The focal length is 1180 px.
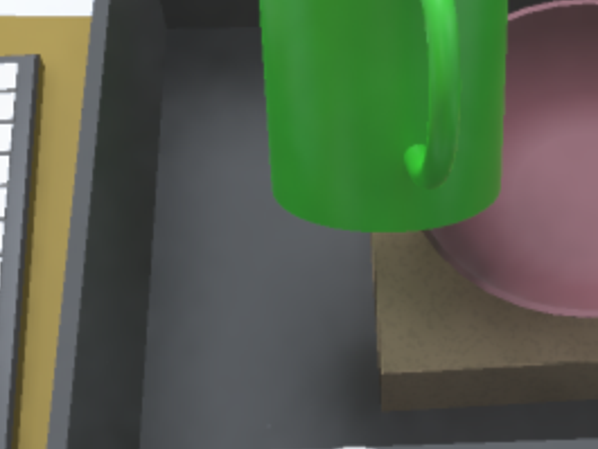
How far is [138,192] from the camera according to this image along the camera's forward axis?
0.544 meters

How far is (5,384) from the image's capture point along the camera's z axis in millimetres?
526

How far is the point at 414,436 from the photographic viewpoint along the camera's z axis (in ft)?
1.679

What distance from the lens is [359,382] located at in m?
0.528

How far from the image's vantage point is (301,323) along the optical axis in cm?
54.5

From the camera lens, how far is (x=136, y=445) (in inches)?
20.15
